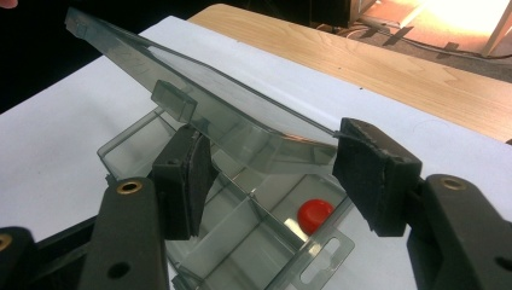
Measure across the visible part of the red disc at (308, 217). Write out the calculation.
Physical size ≈ 2.7 cm
Edge pixels: (300, 227), (324, 201)
Size in the image = √((324 − 300)² + (227 − 201)²) = 35 px
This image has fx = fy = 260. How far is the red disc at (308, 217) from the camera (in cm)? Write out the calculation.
Depth = focal length × physical size / size in the image = 260 × 2.7 / 35 = 20.1 cm
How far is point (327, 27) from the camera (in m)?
1.50
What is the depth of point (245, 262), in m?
0.19
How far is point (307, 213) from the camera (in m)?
0.20
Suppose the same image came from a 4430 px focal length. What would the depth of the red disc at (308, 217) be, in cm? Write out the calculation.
Depth = focal length × physical size / size in the image = 4430 × 2.7 / 35 = 341.7 cm
